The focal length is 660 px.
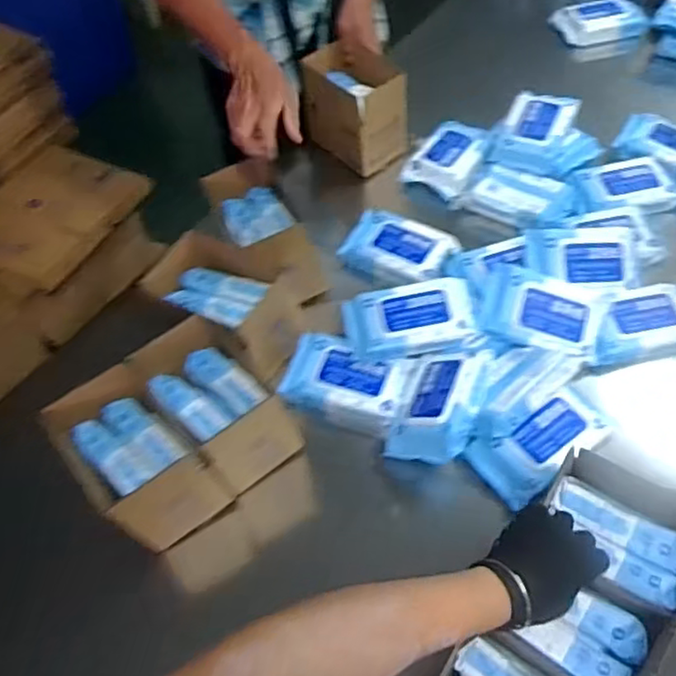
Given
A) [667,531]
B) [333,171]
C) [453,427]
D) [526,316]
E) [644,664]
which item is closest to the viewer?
[644,664]

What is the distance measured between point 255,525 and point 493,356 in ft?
1.340

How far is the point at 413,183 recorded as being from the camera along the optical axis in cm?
116.7

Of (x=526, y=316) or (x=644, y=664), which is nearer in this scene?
(x=644, y=664)

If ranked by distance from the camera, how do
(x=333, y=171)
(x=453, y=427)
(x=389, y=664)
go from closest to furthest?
(x=389, y=664) < (x=453, y=427) < (x=333, y=171)

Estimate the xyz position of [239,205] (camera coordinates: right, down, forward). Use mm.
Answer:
(-146, -198, 1011)

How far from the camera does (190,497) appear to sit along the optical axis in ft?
2.681

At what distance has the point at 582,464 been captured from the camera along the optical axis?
72.2cm

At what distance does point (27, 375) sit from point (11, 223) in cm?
23.7

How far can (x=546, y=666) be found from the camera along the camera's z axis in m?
0.596

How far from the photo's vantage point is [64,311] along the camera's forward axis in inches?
42.38

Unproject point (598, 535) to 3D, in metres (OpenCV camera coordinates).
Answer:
(0.274, 0.208, 0.673)

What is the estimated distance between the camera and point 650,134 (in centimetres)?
113.9

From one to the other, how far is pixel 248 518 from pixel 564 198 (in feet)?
2.367

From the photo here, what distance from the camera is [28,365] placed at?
1068 mm

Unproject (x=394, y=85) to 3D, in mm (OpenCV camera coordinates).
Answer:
(99, -432, 1141)

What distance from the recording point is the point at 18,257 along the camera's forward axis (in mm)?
1053

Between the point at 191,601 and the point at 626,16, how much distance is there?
141.0 cm

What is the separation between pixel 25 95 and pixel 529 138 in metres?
0.839

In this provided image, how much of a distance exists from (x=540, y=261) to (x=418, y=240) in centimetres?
19.3

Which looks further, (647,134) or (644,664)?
(647,134)

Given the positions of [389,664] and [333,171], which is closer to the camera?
[389,664]

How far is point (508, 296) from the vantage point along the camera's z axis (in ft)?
2.988
